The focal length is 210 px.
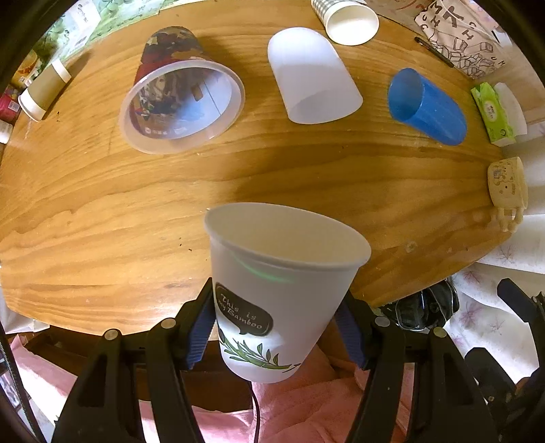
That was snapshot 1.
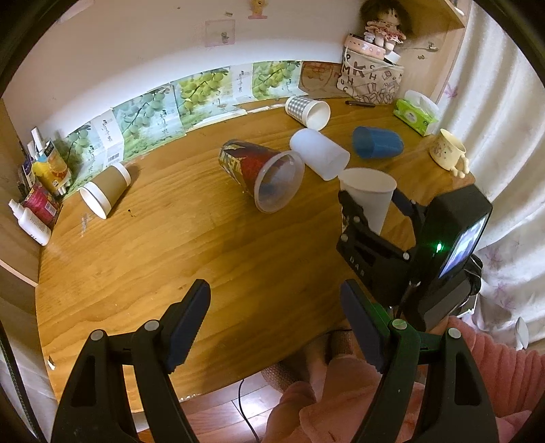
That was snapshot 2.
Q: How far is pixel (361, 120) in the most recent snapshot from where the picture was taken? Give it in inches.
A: 18.7 in
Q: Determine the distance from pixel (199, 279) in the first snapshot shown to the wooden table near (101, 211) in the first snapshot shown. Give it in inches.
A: 4.8 in
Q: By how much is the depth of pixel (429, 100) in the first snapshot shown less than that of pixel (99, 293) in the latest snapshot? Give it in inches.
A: 3.1 in
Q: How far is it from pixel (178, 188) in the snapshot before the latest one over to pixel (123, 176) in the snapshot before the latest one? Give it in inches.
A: 2.5 in
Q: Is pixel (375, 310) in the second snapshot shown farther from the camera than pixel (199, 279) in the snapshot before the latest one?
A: No
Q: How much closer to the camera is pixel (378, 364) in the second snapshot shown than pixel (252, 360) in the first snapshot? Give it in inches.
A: 0.8 in
